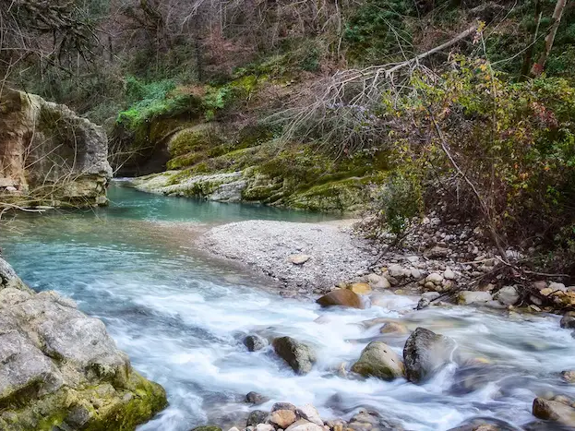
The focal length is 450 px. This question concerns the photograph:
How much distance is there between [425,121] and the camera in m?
6.28

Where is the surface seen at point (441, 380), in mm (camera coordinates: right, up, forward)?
(1359, -1458, 4021)

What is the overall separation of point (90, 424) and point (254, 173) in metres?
16.0

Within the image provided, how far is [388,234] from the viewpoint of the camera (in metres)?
9.45

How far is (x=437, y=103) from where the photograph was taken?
5916 millimetres

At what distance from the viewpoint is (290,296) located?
6.52 meters

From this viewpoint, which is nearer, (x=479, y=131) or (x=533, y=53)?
(x=479, y=131)

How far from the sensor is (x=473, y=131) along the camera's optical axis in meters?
6.47

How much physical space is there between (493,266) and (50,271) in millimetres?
6812

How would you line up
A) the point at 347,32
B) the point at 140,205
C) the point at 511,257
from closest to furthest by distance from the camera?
the point at 511,257, the point at 140,205, the point at 347,32

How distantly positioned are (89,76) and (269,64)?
1553cm

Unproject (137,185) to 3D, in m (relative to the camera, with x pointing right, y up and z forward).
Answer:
(-7.47, 1.47, 22.14)

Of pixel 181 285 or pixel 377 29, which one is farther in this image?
pixel 377 29

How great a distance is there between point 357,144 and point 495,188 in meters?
9.75

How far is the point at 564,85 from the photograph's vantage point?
5.95 meters

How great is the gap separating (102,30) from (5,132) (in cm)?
638

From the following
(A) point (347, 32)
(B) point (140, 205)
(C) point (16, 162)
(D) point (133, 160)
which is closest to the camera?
(C) point (16, 162)

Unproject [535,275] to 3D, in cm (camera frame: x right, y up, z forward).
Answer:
(319, -77, 589)

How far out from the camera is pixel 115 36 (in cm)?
2259

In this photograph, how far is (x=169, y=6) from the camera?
20269mm

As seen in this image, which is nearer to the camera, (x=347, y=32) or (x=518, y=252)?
(x=518, y=252)

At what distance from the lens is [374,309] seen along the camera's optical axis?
5912 millimetres

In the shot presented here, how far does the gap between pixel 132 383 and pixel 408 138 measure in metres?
4.61
